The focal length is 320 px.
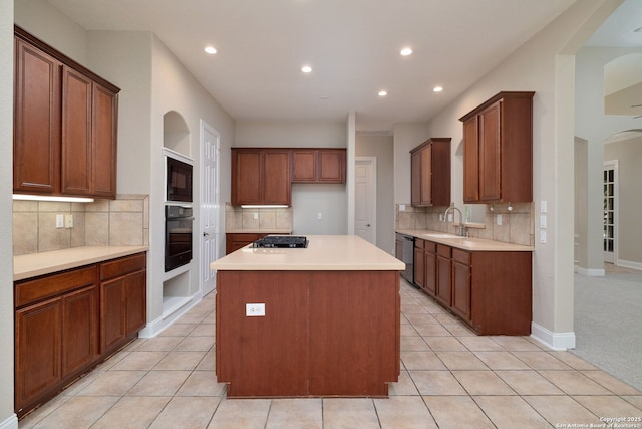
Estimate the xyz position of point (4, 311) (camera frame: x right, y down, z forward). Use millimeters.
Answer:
(-1641, 504, 1666)

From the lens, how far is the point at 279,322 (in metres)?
2.08

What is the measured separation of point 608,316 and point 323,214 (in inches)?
169

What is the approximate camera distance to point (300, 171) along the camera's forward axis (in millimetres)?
5926

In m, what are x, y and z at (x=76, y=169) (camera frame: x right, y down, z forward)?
(-1.97, -0.36, 2.59)

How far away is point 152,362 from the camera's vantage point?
262 cm

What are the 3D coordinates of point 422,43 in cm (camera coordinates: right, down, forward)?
(105, -176, 331)

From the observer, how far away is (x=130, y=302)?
2836 millimetres

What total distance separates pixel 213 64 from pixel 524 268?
4.06m

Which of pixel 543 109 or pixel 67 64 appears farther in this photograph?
pixel 543 109

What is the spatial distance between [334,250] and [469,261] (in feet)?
5.02

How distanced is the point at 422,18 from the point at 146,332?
154 inches

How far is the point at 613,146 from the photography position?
7.36 m

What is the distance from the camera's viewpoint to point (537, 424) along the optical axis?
1.83m

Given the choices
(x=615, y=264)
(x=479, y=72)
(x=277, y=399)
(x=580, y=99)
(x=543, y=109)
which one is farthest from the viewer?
(x=615, y=264)

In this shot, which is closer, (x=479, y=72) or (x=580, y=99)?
(x=479, y=72)

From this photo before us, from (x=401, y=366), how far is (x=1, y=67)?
315 cm

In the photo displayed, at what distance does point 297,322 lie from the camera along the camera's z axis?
6.82ft

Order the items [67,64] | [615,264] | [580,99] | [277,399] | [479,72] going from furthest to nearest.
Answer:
[615,264] → [580,99] → [479,72] → [67,64] → [277,399]

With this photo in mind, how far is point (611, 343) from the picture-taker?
296cm

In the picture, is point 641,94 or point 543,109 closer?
point 543,109

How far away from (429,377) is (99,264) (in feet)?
8.65

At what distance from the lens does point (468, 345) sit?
297 cm
